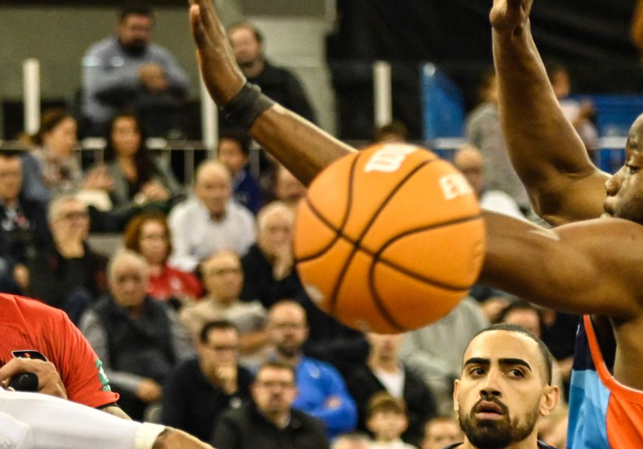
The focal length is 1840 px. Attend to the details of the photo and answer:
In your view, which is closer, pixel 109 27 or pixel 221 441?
pixel 221 441

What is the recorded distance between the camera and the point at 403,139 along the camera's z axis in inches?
604

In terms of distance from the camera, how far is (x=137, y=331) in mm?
12779

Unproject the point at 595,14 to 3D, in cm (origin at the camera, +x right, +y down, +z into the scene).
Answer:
(278, -213, 1879)

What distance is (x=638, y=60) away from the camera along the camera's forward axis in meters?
18.8

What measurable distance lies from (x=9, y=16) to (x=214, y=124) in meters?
3.99

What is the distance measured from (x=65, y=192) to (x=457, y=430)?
15.2 ft

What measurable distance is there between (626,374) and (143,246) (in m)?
9.16

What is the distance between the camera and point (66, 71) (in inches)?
669

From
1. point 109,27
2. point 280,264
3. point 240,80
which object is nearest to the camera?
point 240,80

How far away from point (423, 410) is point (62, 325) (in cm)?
720

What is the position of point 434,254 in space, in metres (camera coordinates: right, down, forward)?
(0.26, 0.07, 4.20)

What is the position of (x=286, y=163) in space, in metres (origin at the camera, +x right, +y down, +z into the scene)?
(-0.09, -0.15, 4.68)

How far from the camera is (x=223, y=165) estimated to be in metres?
14.9

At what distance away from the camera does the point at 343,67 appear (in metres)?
16.9

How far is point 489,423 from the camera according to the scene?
248 inches

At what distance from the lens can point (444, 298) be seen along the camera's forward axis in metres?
4.22

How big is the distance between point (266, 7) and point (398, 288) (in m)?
16.2

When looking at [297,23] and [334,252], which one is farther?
[297,23]

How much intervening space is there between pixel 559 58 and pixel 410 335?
612 cm

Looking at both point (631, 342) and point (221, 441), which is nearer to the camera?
point (631, 342)

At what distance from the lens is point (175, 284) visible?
13.8 metres

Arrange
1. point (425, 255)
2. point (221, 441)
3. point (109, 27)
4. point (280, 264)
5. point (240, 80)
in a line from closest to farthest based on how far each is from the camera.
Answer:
point (425, 255) → point (240, 80) → point (221, 441) → point (280, 264) → point (109, 27)
